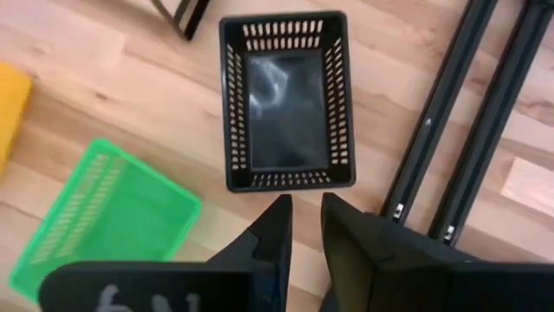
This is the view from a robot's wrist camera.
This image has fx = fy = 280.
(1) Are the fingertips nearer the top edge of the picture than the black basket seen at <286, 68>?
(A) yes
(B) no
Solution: B
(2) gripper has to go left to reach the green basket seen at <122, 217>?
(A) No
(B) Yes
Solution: B
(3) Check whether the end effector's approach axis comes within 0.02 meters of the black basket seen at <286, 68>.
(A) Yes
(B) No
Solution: B
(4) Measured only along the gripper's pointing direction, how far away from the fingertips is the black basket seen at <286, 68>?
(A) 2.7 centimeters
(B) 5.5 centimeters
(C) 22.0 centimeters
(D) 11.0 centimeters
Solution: C
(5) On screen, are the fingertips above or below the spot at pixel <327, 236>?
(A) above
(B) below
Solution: A
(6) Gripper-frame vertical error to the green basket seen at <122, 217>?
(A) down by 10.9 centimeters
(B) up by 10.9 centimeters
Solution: A
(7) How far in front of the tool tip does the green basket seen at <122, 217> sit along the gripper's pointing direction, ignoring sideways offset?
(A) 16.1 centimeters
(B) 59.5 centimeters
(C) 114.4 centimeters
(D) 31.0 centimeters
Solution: A
